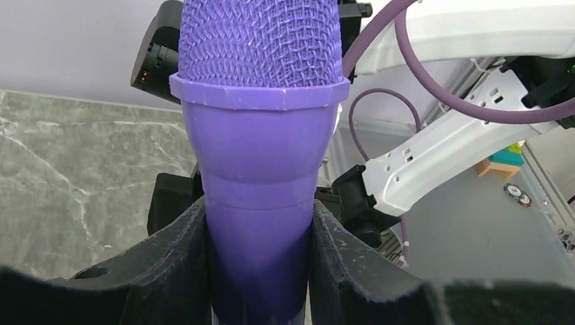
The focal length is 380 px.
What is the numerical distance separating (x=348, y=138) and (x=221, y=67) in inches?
26.03

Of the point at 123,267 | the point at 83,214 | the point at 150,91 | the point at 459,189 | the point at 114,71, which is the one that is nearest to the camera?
the point at 123,267

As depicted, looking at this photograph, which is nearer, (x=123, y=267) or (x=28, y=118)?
(x=123, y=267)

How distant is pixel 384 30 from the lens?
260mm

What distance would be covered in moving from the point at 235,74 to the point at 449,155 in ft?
1.17

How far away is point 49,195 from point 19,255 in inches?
3.53

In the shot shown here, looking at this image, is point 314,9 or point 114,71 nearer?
point 314,9

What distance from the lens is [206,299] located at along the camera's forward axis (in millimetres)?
116

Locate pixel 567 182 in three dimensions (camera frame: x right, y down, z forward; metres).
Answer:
(1.007, 0.073, 1.359)

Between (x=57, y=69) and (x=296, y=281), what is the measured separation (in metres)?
0.66

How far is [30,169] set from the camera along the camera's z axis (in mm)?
517

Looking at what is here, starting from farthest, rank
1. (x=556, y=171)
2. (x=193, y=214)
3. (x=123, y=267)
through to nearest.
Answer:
(x=556, y=171) → (x=193, y=214) → (x=123, y=267)

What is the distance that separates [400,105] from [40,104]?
2.158ft

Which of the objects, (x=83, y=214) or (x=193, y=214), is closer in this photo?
(x=193, y=214)

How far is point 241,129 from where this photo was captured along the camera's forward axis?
3.60 inches

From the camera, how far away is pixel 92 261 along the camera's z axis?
465mm

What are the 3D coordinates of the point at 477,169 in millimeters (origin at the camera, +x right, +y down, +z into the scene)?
(389, 15, 775)

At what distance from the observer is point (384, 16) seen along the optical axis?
0.794ft

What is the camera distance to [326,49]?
95 mm

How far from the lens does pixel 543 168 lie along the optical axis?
0.85 metres

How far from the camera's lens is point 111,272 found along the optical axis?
0.07 metres

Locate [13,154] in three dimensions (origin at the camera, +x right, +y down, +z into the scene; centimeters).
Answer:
(-39.3, -1.2, 52.5)

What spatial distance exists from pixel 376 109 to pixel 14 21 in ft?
2.10
